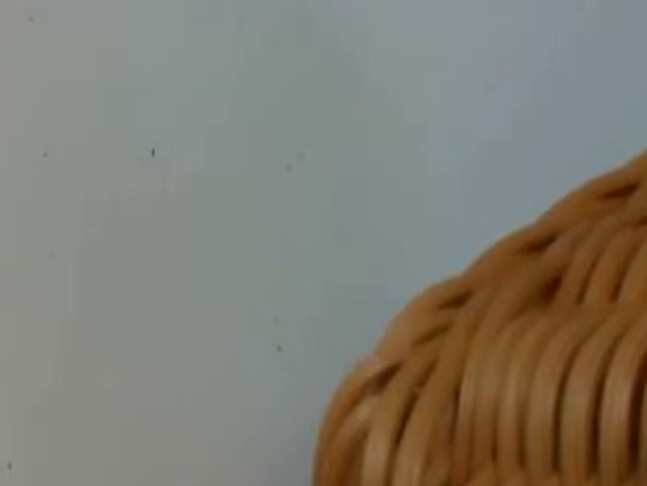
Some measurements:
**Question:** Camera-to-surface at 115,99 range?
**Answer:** around 11.9 inches

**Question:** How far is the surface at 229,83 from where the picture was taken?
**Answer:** around 13.0 inches

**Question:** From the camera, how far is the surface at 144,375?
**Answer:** around 12.0 inches

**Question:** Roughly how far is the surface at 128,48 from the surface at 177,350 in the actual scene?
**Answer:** around 2.7 inches

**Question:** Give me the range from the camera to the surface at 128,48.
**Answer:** around 12.0 inches

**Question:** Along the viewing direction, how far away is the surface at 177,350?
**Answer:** around 12.3 inches

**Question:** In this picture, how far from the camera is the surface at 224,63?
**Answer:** around 13.0 inches

